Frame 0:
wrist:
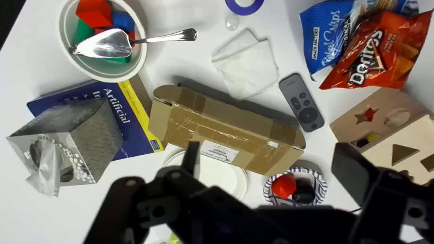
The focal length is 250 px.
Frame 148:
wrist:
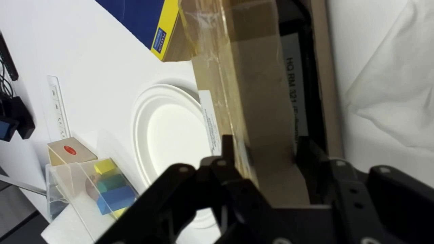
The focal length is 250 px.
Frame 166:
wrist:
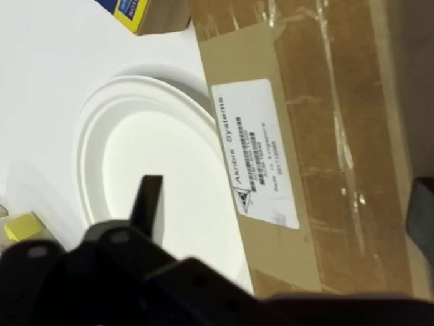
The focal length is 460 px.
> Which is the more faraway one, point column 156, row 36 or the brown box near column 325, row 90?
point column 156, row 36
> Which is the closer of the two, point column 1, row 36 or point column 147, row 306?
point column 147, row 306
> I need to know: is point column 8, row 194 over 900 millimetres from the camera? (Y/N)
N
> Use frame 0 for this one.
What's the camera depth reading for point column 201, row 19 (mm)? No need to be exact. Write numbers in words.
four hundred forty-six millimetres
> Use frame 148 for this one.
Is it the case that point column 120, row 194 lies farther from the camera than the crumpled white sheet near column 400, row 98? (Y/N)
Y
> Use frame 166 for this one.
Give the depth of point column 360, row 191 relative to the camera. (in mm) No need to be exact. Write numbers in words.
one hundred eighty-four millimetres
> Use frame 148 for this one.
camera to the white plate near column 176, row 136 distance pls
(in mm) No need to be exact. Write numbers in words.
three hundred seventy-three millimetres
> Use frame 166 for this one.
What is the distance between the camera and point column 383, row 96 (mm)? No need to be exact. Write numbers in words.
one hundred sixty-four millimetres
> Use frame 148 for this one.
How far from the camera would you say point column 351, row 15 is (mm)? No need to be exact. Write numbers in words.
one hundred ninety-four millimetres
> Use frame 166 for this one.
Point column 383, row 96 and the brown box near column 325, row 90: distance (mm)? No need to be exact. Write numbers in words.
twenty-four millimetres
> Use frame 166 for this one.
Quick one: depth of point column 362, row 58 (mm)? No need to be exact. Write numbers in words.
one hundred sixty-four millimetres
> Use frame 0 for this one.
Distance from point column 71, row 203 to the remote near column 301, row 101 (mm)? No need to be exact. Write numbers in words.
seven hundred twelve millimetres
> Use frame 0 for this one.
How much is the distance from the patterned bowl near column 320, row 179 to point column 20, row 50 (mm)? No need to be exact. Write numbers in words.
seven hundred one millimetres
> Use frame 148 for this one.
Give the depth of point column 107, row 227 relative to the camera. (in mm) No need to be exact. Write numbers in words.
four hundred thirty-three millimetres
